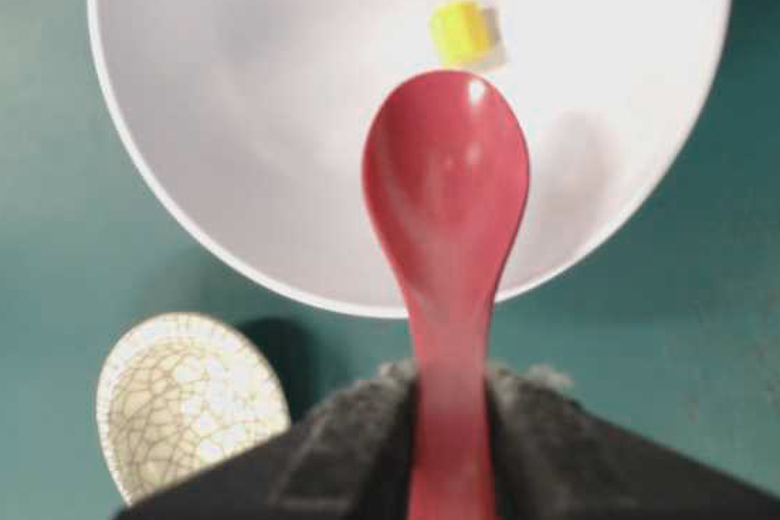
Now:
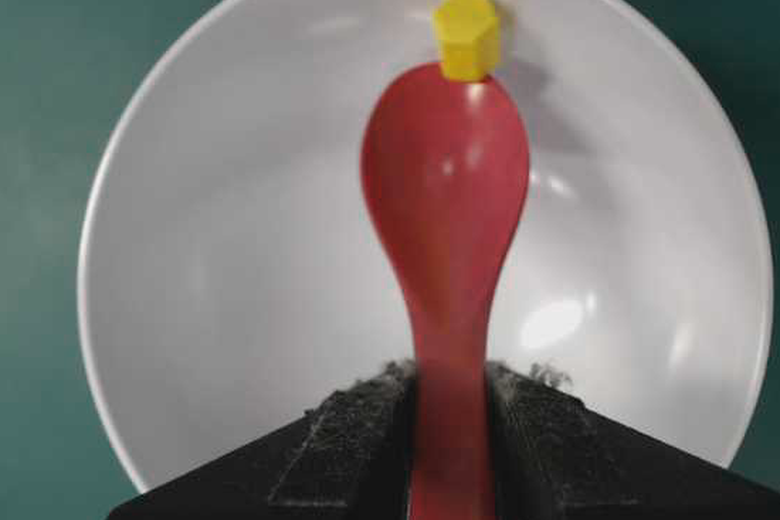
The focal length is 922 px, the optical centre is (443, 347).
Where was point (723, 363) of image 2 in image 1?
[706, 46]
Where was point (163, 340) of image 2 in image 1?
[167, 39]
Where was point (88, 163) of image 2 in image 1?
out of view
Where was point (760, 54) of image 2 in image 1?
out of view
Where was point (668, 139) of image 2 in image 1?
out of view
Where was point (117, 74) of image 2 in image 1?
out of view
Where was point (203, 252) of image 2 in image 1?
out of view
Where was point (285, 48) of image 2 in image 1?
out of view
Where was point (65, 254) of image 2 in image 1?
out of view
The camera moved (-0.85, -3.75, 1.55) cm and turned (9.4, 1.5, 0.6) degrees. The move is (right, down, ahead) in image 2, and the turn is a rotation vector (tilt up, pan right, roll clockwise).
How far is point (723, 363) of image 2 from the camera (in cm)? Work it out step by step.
Match in image 1: (706, 46)
Lens distortion: small
Corrected for the turn = (706, 46) rotated by (-9.4, -1.5, -0.6) degrees = (668, 205)
Parallax in y = 205 − 363 = -158 px
Pixels from centre = 205 − 347 = -142 px
Depth = (focal length × move down − pixels from centre × move ahead) ÷ parallax = (922 × (-3.75) − (-142) × 1.55) ÷ (-158) = (-3457.5 − (-220.1)) ÷ (-158) = -3237.4 ÷ (-158) = 20.5 cm
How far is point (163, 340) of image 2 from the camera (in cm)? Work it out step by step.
Match in image 1: (167, 39)
Lens distortion: small
Corrected for the turn = (167, 39) rotated by (-9.4, -1.5, -0.6) degrees = (150, 201)
Parallax in y = 201 − 340 = -139 px
Pixels from centre = 201 − 347 = -146 px
Depth = (focal length × move down − pixels from centre × move ahead) ÷ parallax = (922 × (-3.75) − (-146) × 1.55) ÷ (-139) = (-3457.5 − (-226.3)) ÷ (-139) = -3231.2 ÷ (-139) = 23.2 cm
